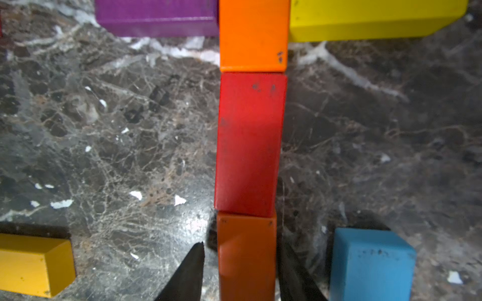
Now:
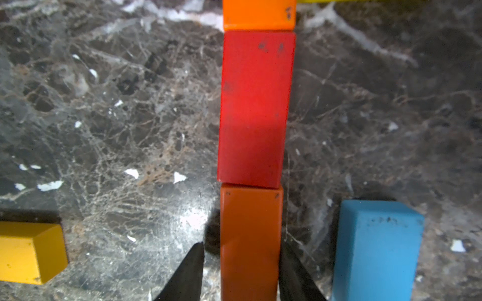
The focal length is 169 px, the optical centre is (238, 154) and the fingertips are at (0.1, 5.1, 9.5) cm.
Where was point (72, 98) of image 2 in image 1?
[83, 125]
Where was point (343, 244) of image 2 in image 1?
[336, 272]
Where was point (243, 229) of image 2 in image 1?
[238, 255]
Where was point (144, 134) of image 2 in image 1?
[148, 159]
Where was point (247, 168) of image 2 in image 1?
[242, 197]
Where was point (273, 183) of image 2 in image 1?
[267, 212]
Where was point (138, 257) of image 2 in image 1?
[140, 274]
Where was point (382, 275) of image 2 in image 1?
out of view
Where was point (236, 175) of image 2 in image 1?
[231, 204]
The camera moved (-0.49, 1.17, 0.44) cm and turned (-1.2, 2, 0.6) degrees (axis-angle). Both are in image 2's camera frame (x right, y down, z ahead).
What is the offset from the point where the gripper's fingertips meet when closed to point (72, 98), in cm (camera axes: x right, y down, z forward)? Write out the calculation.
Same point in image 1: (83, 125)
Lens distortion: small
Without the rotation = (83, 125) rotated by (1.2, -2, -0.6) degrees = (71, 122)
Shift in y = 122 - 98 = 24 px
Pixels from centre = 122 - 154 = -32 px
Depth = (focal length * move down - pixels from centre * move ahead) / shift = (169 * 1.17 - (-32) * 0.44) / 24 = (197.73 - (-14.08)) / 24 = 211.81 / 24 = 8.8 cm
Right of the camera = (x - centre x) * depth / focal length = (72 - 238) * 8.8 / 169 = -8.6 cm
Down from the camera = (y - centre y) * depth / focal length = (98 - 154) * 8.8 / 169 = -2.9 cm
Offset = (right, down, depth) - fingertips = (-8.6, -2.9, 8.8) - (0.1, 5.1, 9.5) = (-8.7, -8.0, -0.7) cm
If I closed now, would that point be between the fingertips? no
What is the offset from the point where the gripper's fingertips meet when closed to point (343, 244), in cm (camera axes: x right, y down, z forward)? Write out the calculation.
Same point in image 1: (336, 272)
Lens distortion: small, but non-square pixels can throw off triangulation
Depth: about 8.5 cm
Right of the camera: about 5.2 cm
Down from the camera: about 4.2 cm
Offset = (right, down, depth) - fingertips = (5.2, 4.2, 8.5) - (0.1, 5.1, 9.5) = (5.1, -0.9, -1.0) cm
If I closed now, would that point be between the fingertips? no
